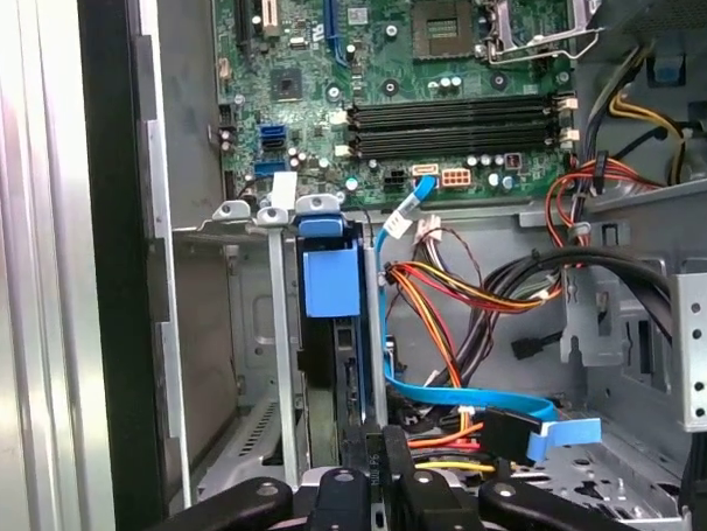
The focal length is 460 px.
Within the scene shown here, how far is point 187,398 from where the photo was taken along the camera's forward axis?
0.233 meters

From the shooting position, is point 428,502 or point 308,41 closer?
point 428,502

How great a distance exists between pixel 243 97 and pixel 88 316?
0.202m

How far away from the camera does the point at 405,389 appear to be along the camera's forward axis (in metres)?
0.236

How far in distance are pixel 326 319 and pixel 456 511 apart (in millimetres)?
104

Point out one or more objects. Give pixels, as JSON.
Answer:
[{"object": "thin light-blue cable", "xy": [476, 403]}]

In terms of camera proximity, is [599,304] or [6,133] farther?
[6,133]

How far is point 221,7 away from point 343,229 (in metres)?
0.235

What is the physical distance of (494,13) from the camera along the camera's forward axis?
31.5cm

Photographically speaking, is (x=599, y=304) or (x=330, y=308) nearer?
(x=330, y=308)

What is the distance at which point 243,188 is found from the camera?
0.323 meters

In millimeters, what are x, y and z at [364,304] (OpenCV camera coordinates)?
(5, 16, 195)

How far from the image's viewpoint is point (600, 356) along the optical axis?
0.920ft

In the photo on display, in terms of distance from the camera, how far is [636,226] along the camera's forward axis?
257 millimetres

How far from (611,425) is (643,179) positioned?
155mm

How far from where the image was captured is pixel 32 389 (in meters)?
0.347

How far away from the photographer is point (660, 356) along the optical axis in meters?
0.313

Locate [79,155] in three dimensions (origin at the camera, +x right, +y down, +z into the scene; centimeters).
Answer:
(-20.7, -8.3, 34.4)
